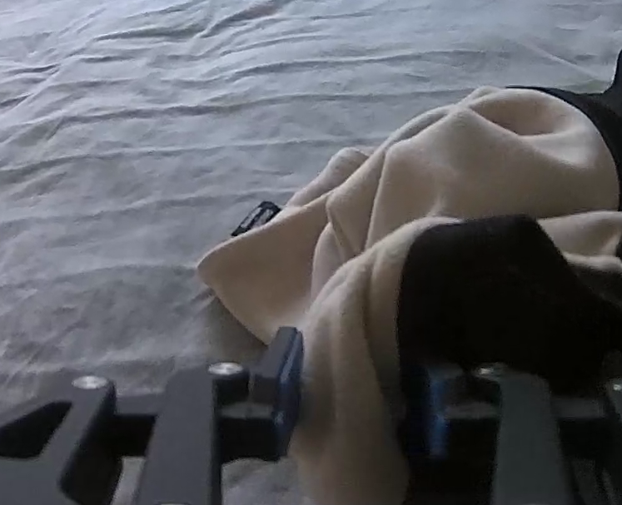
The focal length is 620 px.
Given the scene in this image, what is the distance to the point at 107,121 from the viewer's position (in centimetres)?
42.2

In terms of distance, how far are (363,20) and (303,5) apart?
0.265 ft

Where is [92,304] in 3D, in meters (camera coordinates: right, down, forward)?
(-0.103, 0.026, 0.283)

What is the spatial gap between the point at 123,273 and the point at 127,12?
428 mm

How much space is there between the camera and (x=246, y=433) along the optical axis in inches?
3.89

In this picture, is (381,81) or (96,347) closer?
(96,347)

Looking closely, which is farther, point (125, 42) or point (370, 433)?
point (125, 42)

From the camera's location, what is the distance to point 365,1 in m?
0.59

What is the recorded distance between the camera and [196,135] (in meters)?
0.40

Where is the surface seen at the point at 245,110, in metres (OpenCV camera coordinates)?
(-0.046, -0.098, 0.423)

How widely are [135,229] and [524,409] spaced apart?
0.27 meters

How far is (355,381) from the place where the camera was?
0.13 meters

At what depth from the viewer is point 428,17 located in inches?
21.59

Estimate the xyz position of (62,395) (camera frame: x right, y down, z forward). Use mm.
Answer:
(-39, 23, 92)

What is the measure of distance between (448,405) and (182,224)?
24.8 centimetres

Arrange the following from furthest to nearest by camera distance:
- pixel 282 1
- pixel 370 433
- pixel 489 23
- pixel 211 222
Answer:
pixel 282 1 → pixel 489 23 → pixel 211 222 → pixel 370 433

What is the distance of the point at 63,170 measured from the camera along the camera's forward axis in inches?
14.87

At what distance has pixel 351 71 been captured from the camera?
46.3 centimetres

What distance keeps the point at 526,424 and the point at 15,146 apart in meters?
0.42

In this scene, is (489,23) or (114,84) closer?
(114,84)

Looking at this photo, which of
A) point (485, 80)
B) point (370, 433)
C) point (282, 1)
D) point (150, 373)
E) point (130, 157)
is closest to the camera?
point (370, 433)

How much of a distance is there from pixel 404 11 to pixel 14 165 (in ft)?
1.26

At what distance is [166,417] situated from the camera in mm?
87
